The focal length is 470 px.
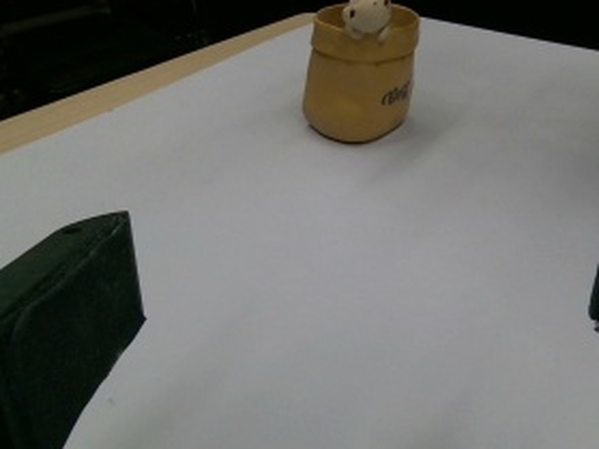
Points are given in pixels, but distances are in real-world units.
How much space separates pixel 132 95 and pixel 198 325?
1.048 feet

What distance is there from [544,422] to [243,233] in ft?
0.56

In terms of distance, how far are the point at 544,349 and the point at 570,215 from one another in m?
0.11

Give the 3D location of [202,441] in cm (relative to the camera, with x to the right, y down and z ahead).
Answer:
(-3.5, 8.0, 17.3)

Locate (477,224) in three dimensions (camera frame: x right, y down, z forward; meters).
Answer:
(0.104, 0.000, 0.264)

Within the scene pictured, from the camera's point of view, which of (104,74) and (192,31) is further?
(192,31)

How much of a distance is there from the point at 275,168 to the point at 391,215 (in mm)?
89

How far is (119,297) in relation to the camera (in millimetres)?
87

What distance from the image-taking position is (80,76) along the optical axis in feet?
3.49

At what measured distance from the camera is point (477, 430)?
170mm

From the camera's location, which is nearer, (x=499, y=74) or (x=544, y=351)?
(x=544, y=351)

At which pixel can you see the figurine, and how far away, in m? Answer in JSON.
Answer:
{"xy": [366, 7], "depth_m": 0.274}

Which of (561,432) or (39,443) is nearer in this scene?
(39,443)

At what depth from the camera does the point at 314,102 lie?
0.34 m

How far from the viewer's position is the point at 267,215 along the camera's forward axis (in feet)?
0.91

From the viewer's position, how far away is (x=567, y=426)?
0.17 metres

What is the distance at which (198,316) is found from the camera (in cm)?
22.0

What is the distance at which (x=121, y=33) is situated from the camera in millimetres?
1199
